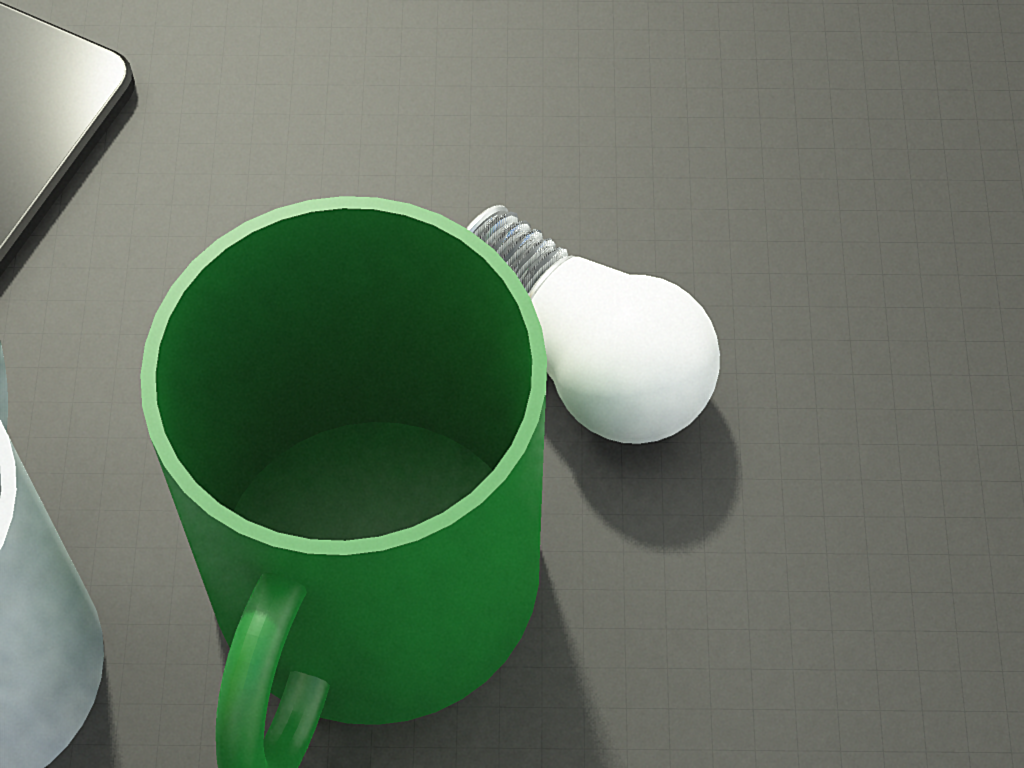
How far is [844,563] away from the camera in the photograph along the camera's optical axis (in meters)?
0.50

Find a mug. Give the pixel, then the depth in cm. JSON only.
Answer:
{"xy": [346, 436], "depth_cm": 51.2}

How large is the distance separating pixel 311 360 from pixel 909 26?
0.711ft

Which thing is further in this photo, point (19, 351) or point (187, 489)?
point (19, 351)

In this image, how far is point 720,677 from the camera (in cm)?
48.6

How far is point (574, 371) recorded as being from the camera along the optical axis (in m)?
0.49

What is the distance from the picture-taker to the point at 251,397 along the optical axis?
475mm

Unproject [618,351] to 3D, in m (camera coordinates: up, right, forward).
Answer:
(0.008, 0.026, 0.482)

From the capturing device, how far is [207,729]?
1.574 feet

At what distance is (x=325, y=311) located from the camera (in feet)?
1.51

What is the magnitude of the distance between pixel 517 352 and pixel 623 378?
0.06 m

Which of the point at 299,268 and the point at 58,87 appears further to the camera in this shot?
the point at 58,87

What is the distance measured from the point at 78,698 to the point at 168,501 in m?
0.06

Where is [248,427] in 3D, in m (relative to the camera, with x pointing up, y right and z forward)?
(-0.011, -0.064, 0.484)

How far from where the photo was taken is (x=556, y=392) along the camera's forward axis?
523mm

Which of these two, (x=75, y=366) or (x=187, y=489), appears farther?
(x=75, y=366)

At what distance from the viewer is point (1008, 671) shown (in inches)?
19.17

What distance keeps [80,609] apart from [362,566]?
0.331ft
